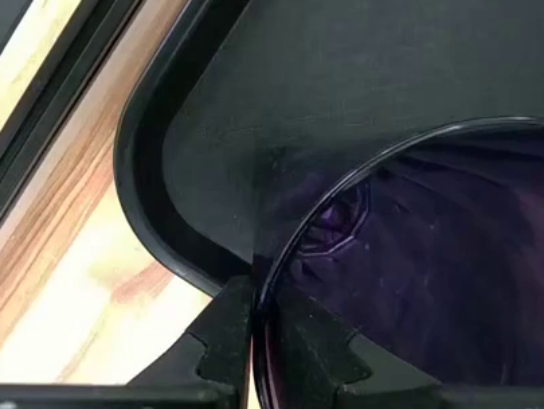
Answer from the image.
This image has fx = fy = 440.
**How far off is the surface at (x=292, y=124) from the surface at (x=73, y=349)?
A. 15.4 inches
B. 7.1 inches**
B

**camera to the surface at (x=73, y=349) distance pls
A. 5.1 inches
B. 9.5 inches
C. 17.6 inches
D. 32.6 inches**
B

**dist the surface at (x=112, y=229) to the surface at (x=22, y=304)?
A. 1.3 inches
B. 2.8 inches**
B

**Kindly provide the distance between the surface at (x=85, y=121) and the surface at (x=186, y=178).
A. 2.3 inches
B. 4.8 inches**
A

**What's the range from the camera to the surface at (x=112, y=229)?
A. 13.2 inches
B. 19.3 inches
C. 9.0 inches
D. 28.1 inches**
C

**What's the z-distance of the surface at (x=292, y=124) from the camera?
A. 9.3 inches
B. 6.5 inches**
A

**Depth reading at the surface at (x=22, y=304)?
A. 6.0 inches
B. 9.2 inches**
B

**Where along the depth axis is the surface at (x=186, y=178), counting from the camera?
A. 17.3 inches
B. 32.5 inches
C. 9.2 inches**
C

